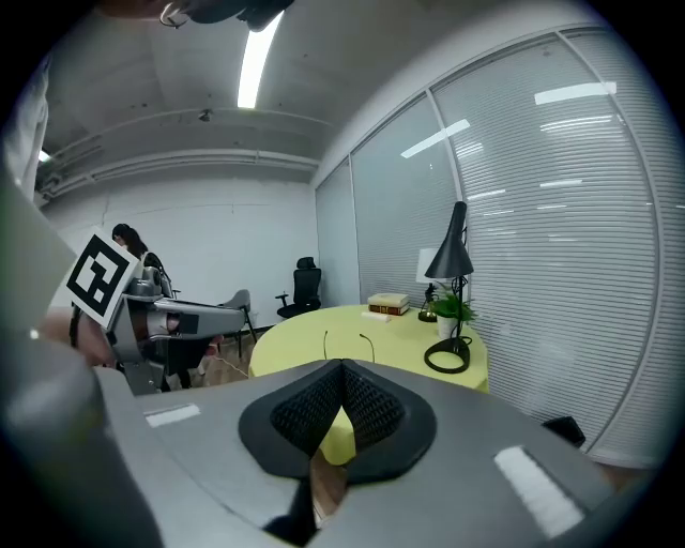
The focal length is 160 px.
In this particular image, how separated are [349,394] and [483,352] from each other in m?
0.615

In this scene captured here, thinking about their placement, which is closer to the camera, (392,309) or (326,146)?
(392,309)

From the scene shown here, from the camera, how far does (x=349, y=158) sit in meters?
1.688

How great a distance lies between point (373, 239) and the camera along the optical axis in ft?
5.050

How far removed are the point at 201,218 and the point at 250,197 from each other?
2.762ft

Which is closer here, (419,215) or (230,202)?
(419,215)

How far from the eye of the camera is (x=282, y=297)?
2316mm

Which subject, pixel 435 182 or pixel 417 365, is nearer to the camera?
pixel 417 365

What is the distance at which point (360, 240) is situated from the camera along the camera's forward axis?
1.709 m

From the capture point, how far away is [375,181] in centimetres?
141.5

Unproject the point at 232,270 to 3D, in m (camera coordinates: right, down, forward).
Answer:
(-1.698, -0.090, 2.185)

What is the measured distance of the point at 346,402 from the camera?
96mm

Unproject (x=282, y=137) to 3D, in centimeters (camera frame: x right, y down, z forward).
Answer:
(-109.4, -246.2, 223.5)

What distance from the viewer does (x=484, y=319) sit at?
756 mm

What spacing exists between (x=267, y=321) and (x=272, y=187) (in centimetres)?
225.7

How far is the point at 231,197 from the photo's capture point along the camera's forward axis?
6.889ft

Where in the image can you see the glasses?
[324, 346]

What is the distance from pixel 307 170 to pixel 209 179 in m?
1.635
